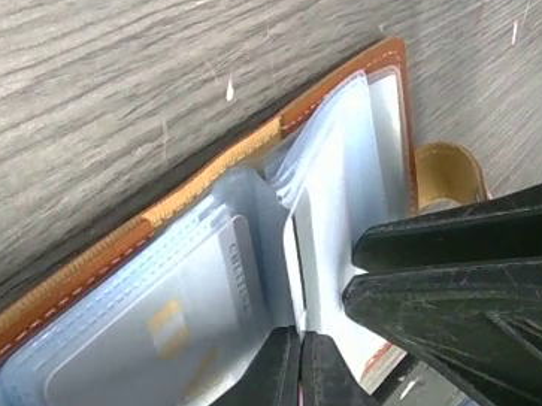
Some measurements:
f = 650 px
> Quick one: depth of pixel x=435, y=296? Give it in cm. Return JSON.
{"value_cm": 15.7}
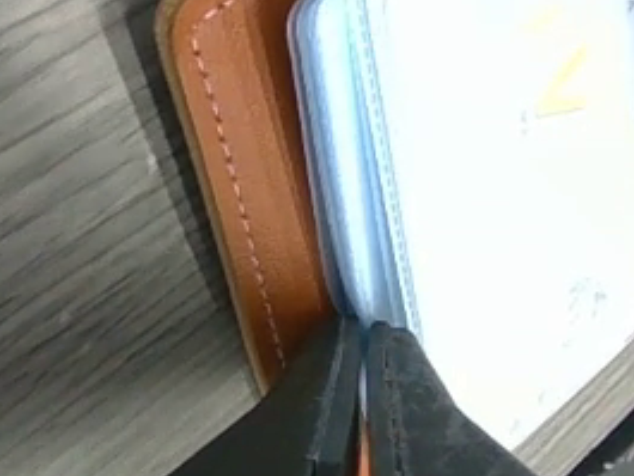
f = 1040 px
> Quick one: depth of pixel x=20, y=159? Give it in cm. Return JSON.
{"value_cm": 11.4}
